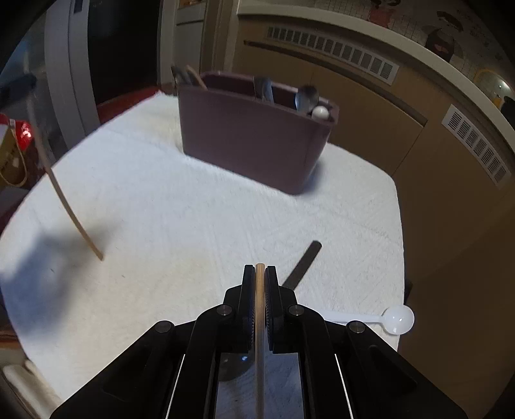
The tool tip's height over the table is two inches.
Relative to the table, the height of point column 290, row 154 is two inches.
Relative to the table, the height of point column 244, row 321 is three inches.
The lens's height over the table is seven inches.
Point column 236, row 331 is three inches above the table.
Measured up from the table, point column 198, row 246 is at zero inches.
